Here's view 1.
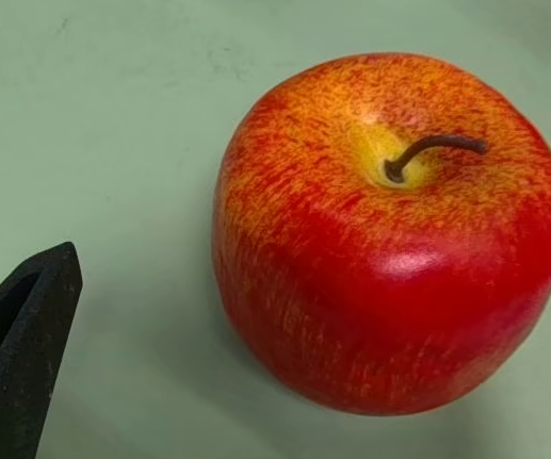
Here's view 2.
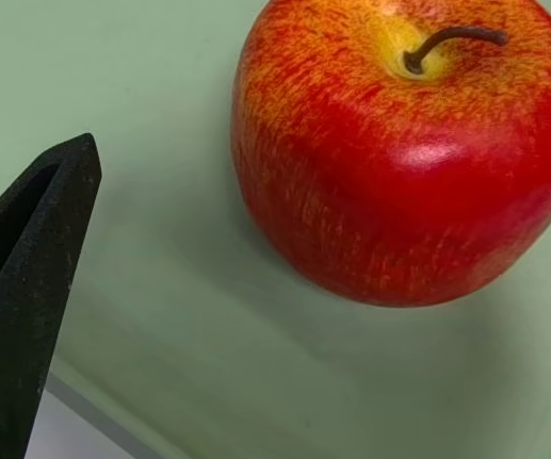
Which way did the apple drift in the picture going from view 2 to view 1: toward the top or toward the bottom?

toward the bottom

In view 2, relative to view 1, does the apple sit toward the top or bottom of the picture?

top

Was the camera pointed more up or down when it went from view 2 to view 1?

up

